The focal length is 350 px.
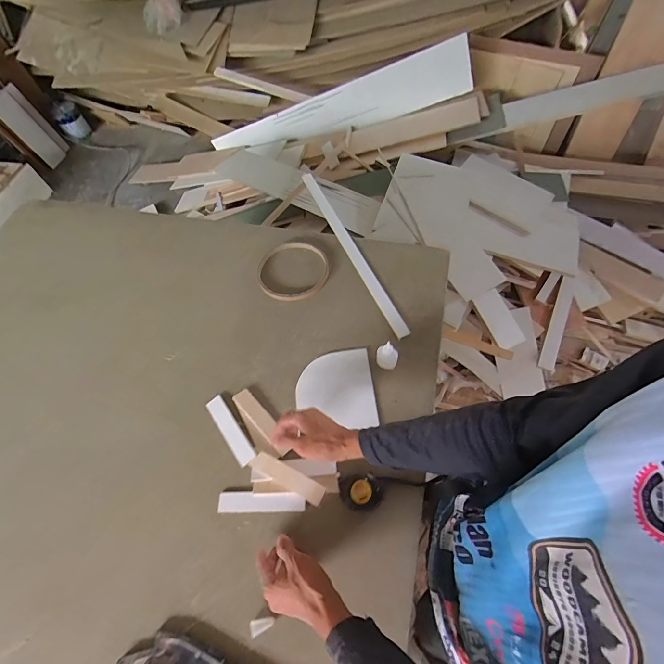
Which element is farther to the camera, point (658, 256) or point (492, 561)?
point (658, 256)

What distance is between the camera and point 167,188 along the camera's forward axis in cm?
209.3

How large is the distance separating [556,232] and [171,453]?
1480 millimetres

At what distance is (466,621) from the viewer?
0.388m

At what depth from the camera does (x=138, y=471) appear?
626mm

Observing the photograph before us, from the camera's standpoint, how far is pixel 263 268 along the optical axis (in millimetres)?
831

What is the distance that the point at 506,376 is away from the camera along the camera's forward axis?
1.307 m

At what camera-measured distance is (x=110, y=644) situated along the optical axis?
523 mm

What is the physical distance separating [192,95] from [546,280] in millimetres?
2044

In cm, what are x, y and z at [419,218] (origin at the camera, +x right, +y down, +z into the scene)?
(33.2, -43.1, 134.9)

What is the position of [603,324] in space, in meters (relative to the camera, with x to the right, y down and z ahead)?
(1.047, -0.029, 1.367)

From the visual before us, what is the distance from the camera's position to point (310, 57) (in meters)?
1.904

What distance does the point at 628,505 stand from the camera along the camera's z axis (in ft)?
0.780

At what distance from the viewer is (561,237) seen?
1.354 meters

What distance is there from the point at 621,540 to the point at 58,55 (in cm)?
299.3

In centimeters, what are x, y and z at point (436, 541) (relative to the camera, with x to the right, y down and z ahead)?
(14.8, 29.8, 50.5)

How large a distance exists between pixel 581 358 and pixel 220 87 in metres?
2.159

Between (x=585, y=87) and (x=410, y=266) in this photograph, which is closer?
(x=410, y=266)

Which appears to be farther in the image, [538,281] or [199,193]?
[199,193]

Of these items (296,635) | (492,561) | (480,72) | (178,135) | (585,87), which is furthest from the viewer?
(178,135)

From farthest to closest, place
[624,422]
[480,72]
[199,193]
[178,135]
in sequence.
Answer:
[178,135] > [199,193] > [480,72] > [624,422]

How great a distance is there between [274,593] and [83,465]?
0.411 metres

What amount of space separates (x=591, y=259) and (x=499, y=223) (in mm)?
393
